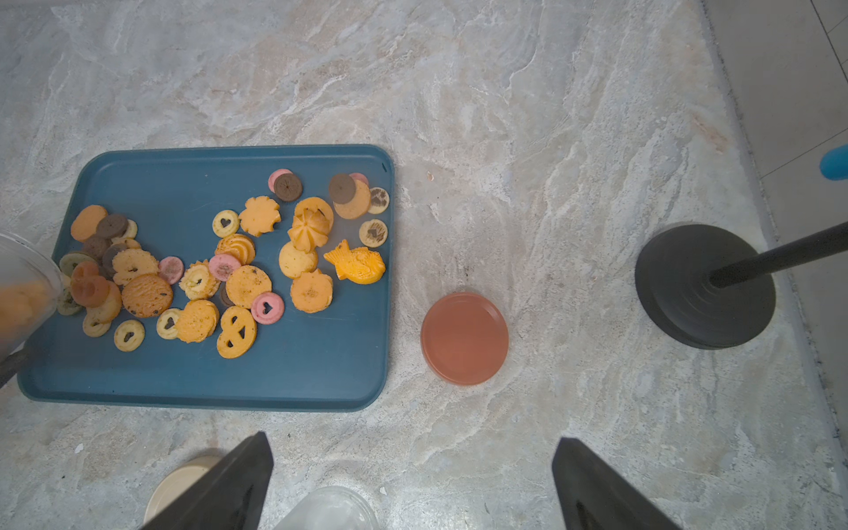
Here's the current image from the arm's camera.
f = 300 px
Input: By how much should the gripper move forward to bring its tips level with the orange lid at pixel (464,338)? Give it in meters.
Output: 0.17
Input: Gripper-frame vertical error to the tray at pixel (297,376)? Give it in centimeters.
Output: 12 down
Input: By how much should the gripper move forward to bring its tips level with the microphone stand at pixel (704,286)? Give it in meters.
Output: 0.19
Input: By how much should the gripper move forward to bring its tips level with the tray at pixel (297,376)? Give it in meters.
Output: 0.16
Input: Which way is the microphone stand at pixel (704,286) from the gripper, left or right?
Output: right
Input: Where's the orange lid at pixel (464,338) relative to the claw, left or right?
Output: right
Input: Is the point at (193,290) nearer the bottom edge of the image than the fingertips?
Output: no
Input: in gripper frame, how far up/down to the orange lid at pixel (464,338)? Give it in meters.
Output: 0.08 down
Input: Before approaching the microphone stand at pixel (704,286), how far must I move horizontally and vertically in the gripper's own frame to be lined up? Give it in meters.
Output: 0.27 right / 0.04 down
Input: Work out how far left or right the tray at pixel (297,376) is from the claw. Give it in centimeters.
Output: 11 left
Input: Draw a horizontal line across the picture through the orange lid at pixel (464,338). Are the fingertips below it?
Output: yes
